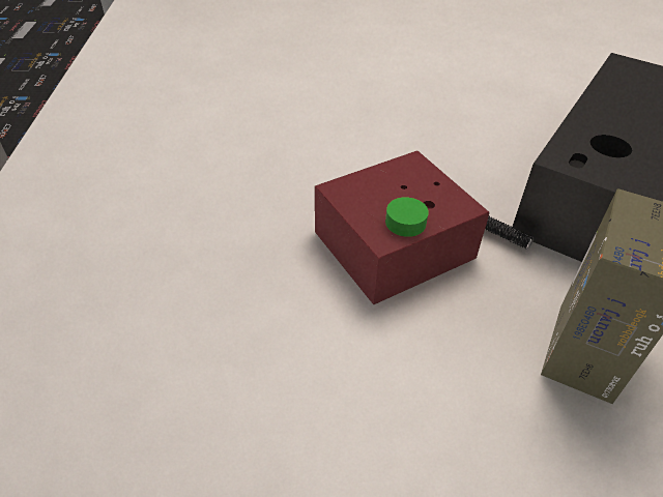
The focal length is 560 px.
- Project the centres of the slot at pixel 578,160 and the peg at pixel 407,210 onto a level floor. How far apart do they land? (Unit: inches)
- 5 inches.
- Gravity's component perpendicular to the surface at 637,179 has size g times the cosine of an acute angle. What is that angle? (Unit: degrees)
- 0°.
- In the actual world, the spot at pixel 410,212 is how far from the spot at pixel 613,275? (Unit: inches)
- 5 inches.
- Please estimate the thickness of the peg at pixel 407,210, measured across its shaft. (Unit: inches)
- 1 inch.
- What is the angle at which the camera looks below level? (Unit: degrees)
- 45°.
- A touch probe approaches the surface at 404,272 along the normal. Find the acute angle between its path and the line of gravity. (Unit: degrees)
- 90°.
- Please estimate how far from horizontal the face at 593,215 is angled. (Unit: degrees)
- 90°.
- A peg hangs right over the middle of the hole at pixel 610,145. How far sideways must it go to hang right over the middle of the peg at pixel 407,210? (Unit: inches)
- 7 inches.
